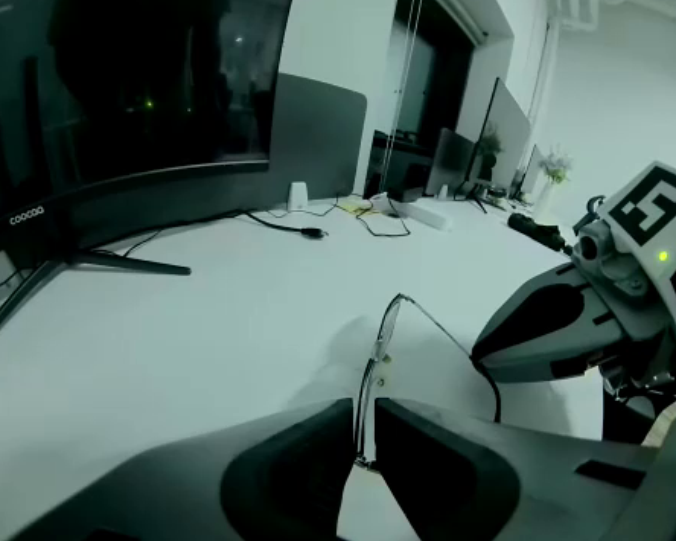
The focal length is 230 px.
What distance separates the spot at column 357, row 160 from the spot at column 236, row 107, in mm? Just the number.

338

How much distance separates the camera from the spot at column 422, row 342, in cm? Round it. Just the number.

21

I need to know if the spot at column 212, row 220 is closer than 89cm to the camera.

yep

